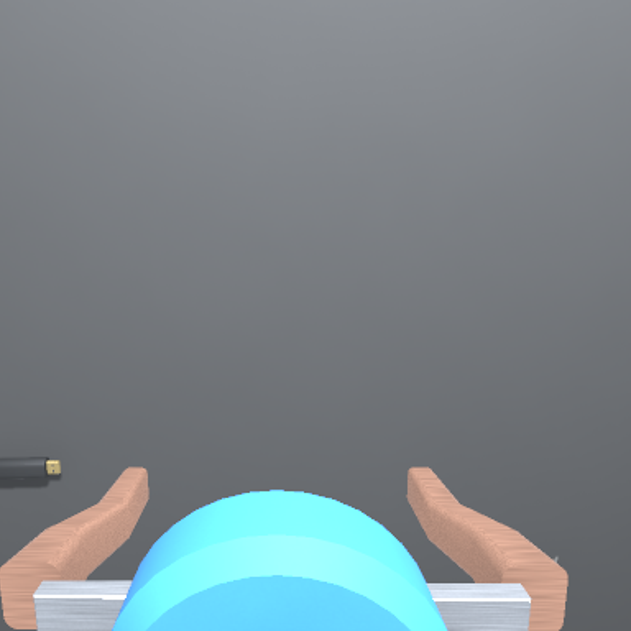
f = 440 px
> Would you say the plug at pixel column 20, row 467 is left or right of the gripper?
Left, judging by the image.
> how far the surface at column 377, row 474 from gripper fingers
The surface at column 377, row 474 is 0.123 metres away.
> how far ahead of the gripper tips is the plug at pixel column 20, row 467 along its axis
Roughly 0.066 metres.
